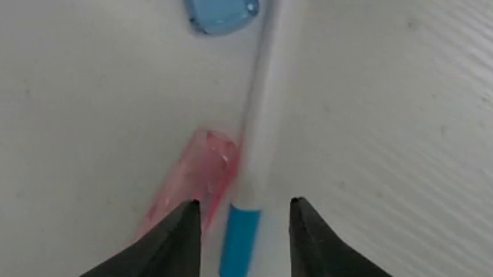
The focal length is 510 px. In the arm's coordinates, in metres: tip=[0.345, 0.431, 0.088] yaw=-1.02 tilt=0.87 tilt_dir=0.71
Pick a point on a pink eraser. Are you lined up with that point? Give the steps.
Pink eraser: at (202, 172)
Spot straight below the gripper: (275, 190)
Offset right in the picture ≈ -0.027 m
Offset up in the picture ≈ 0.007 m
Picture right, in the arm's axes = (cos(yaw), sin(yaw)) = (cos(-1.02), sin(-1.02)) = (0.523, -0.852)
Picture up, in the arm's axes = (-sin(yaw), cos(yaw)) = (0.852, 0.523)
Move = offset right · picture right + offset up · picture up = -0.027 · (0.523, -0.852) + 0.007 · (0.852, 0.523) = (-0.008, 0.027) m
New position = tip + move = (0.345, 0.431) + (-0.008, 0.027) = (0.337, 0.458) m
Distance to move = √((-0.008)² + 0.027²) = 0.028 m
Lined up (within 0.02 m)? 0.028 ≥ 0.02, so no
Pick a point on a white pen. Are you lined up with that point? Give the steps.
White pen: at (288, 3)
Spot straight below the gripper: (275, 190)
Offset right in the picture ≈ 0.007 m
Offset up in the picture ≈ 0.073 m
Picture right, in the arm's axes = (cos(yaw), sin(yaw)) = (cos(-1.02), sin(-1.02)) = (0.523, -0.852)
Picture up, in the arm's axes = (-sin(yaw), cos(yaw)) = (0.852, 0.523)
Move = offset right · picture right + offset up · picture up = 0.007 · (0.523, -0.852) + 0.073 · (0.852, 0.523) = (0.066, 0.032) m
New position = tip + move = (0.345, 0.431) + (0.066, 0.032) = (0.411, 0.463) m
Distance to move = √(0.066² + 0.032²) = 0.073 m
Lined up (within 0.02 m)? 0.073 ≥ 0.02, so no
